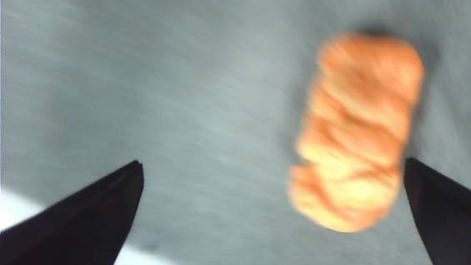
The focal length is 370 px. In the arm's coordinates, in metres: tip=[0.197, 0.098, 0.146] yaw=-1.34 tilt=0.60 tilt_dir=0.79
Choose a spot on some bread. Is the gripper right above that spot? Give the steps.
Bread: at (358, 127)
Going straight down, the gripper lands at: (330, 154)
Error right in the image ≈ 0.016 m
Error up in the image ≈ 0.016 m
Image right, in the arm's axes = (cos(yaw), sin(yaw)) = (cos(-1.34), sin(-1.34)) = (0.229, -0.973)
Image up, in the arm's axes = (-sin(yaw), cos(yaw)) = (0.973, 0.229)
Move = error right · image right + error up · image up = 0.016 · (0.229, -0.973) + 0.016 · (0.973, 0.229) = (0.019, -0.012) m
Target = tip + move = (0.197, 0.098) + (0.019, -0.012) = (0.216, 0.086) m
Length of the move = √(0.019² + (-0.012)²) = 0.022 m
Lined up (within 0.02 m)? 0.022 ≥ 0.02, so no
